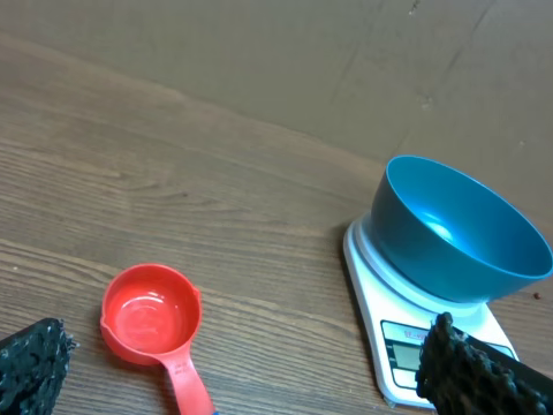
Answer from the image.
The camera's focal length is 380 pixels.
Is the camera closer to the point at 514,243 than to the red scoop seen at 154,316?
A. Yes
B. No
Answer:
B
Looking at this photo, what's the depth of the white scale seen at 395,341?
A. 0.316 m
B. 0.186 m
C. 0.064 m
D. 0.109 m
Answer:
A
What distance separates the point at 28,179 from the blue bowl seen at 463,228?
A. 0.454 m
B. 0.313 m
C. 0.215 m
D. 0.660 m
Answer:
A
